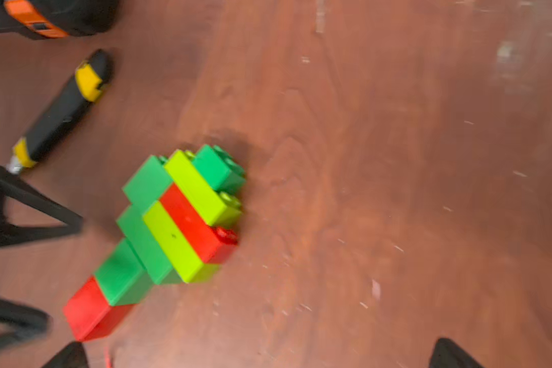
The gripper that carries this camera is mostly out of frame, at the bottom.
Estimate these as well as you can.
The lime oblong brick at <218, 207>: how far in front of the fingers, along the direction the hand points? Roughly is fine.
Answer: about 6 in
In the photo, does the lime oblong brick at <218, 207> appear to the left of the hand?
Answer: yes
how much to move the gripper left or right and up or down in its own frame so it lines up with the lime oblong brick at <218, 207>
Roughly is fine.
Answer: 1 in to the left; 2 in down
